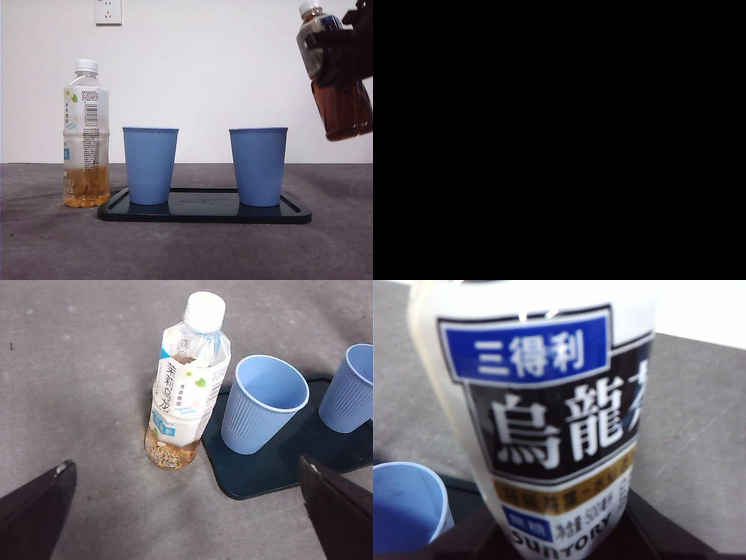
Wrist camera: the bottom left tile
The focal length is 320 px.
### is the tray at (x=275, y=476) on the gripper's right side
yes

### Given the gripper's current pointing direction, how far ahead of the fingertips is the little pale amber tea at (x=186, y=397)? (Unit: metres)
0.159m.

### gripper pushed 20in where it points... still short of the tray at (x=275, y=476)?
no

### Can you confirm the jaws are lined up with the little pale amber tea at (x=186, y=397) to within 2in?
yes

